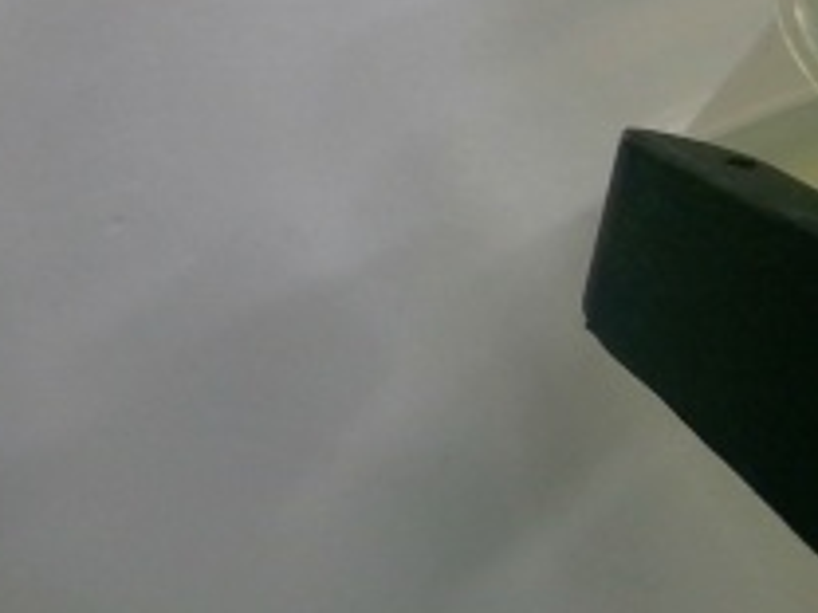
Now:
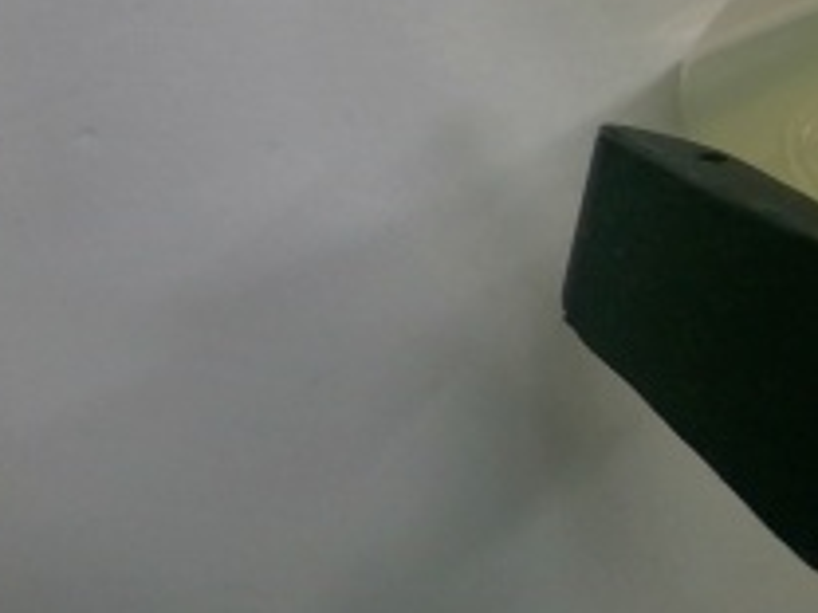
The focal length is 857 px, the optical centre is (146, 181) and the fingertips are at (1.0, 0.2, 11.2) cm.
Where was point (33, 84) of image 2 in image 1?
[60, 171]
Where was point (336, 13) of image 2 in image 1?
[344, 106]
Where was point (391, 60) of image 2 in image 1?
[397, 150]
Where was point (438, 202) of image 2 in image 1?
[446, 282]
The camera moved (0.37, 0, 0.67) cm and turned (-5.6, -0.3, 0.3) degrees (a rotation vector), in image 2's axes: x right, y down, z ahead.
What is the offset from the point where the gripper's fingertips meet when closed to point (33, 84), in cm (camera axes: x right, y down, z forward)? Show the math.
Same point in image 1: (60, 171)
Lens distortion: small
Without the rotation = (60, 171) rotated by (5.6, 0.3, -0.3) degrees = (64, 87)
Disparity in x = 64 - 33 = 31 px
Pixels from centre = 64 - 146 = -82 px
Depth = (focal length * move right - pixels from centre * move ahead) / disparity = (857 * 0.37 - (-82) * 0.67) / 31 = (317.09 - (-54.94)) / 31 = 372.03 / 31 = 12.0 cm
Right of the camera = (x - centre x) * depth / focal length = (33 - 146) * 12.0 / 857 = -1.6 cm
Down from the camera = (y - centre y) * depth / focal length = (84 - 181) * 12.0 / 857 = -1.4 cm
Offset = (right, down, depth) - fingertips = (-1.6, -1.4, 12.0) - (1.0, 0.2, 11.2) = (-2.6, -1.6, 0.8) cm
Between the fingers? maybe
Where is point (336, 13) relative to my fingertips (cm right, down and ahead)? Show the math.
Same point in image 1: (344, 106)
Lens distortion: small
Without the rotation = (344, 106) rotated by (5.6, 0.3, -0.3) degrees = (351, 19)
Disparity in x = 351 - 336 = 15 px
Pixels from centre = 351 - 146 = 205 px
Depth = (focal length * move right - pixels from centre * move ahead) / disparity = (857 * 0.37 - 205 * 0.67) / 15 = (317.09 - 137.35) / 15 = 179.74 / 15 = 12.0 cm
Right of the camera = (x - centre x) * depth / focal length = (336 - 146) * 12.0 / 857 = 2.7 cm
Down from the camera = (y - centre y) * depth / focal length = (13 - 181) * 12.0 / 857 = -2.4 cm
Offset = (right, down, depth) - fingertips = (2.7, -2.4, 12.0) - (1.0, 0.2, 11.2) = (1.7, -2.6, 0.8) cm
Between the fingers? no
